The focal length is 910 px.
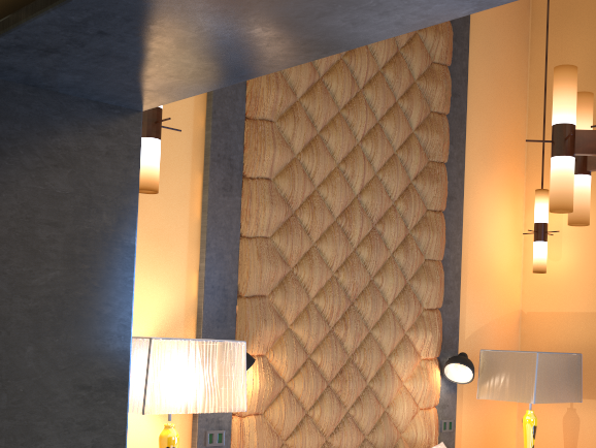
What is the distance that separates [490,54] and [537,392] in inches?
88.4

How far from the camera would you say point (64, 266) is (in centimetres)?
261

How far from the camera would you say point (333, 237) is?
486 centimetres

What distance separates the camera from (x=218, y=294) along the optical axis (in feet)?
14.4

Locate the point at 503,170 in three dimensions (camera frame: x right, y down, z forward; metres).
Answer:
(1.36, -0.35, 6.02)

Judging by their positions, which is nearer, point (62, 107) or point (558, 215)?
point (62, 107)

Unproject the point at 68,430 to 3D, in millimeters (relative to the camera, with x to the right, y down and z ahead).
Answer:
(-648, 585, 2579)

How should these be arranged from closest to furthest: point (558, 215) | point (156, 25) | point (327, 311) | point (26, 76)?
point (156, 25) → point (26, 76) → point (327, 311) → point (558, 215)

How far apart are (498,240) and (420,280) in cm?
91

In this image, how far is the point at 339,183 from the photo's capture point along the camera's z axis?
16.1 feet

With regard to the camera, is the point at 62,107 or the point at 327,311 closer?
the point at 62,107

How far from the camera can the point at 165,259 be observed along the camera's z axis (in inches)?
169

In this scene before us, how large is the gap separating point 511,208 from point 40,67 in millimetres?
4204

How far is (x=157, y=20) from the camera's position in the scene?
2.01 metres

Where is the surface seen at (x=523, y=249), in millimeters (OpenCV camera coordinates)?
(1519, 168, 6105)

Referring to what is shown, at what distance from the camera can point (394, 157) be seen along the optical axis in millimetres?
5235

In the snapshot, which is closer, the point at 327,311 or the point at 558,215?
the point at 327,311

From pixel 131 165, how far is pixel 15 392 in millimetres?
742

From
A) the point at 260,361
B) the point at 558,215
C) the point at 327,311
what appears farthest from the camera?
the point at 558,215

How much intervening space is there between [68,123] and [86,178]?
16 centimetres

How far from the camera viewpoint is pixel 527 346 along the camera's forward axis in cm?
598

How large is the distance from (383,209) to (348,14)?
3252 millimetres

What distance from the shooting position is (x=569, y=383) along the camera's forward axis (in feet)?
17.4
